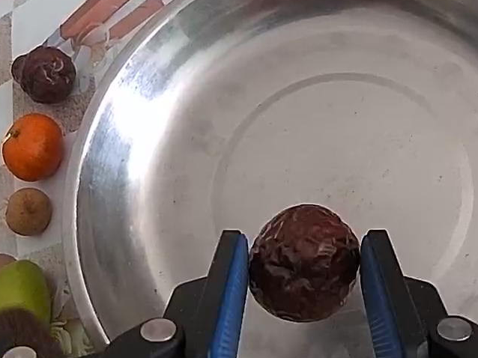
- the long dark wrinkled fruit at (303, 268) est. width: 2.9 cm
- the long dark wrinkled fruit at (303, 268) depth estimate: 11.4 cm
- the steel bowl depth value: 21.0 cm
